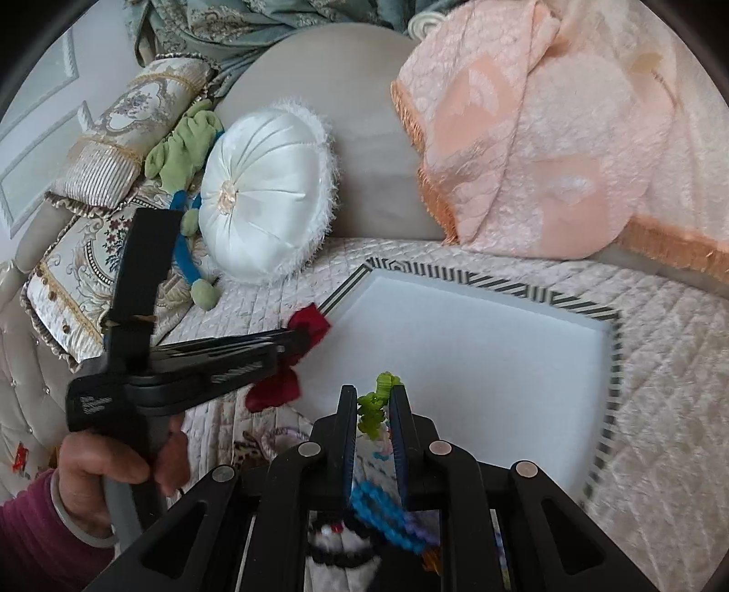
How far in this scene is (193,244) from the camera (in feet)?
1.91

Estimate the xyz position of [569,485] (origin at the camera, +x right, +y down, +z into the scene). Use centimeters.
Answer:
(15.6, 12.5, 14.7)

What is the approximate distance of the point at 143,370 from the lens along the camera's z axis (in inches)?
3.71

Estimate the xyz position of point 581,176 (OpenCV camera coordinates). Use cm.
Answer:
(26.2, -18.0, 23.4)

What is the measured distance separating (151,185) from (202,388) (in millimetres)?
788

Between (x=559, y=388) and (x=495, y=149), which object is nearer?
(x=559, y=388)

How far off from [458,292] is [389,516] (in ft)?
0.85

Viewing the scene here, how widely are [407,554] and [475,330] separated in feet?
0.74

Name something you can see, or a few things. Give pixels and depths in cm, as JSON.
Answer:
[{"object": "lime green scrunchie", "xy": [378, 401], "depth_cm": 12.4}, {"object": "red scrunchie", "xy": [278, 387], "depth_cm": 20.8}]

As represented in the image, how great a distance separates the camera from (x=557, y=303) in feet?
0.81

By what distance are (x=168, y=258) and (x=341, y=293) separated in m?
0.26

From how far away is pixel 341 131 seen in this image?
42.1 cm

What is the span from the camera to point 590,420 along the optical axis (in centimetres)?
17.4

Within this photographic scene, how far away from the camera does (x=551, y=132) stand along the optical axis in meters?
0.23

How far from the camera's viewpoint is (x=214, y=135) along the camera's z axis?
0.57 meters

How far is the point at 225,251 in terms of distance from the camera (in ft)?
1.64

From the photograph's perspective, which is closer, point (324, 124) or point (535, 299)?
point (535, 299)

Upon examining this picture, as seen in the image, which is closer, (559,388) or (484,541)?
(484,541)
